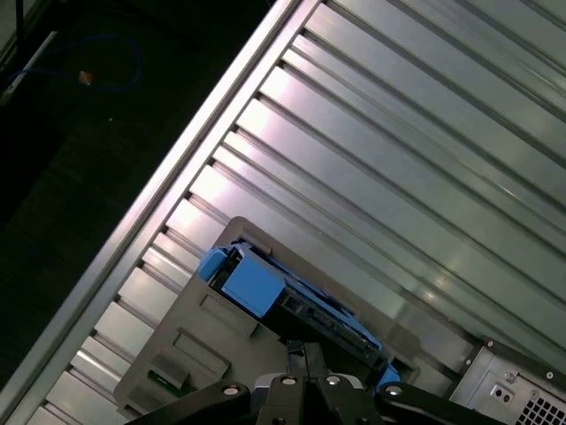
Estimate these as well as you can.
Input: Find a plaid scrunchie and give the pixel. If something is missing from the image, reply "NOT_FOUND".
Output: NOT_FOUND
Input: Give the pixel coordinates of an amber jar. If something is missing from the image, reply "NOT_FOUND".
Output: NOT_FOUND
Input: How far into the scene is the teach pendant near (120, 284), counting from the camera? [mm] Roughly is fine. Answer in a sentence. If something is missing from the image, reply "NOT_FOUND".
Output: NOT_FOUND
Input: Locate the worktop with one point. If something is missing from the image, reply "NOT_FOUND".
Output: (398, 159)
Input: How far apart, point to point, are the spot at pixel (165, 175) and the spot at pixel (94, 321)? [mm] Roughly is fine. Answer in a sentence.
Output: The distance is about 156 mm.
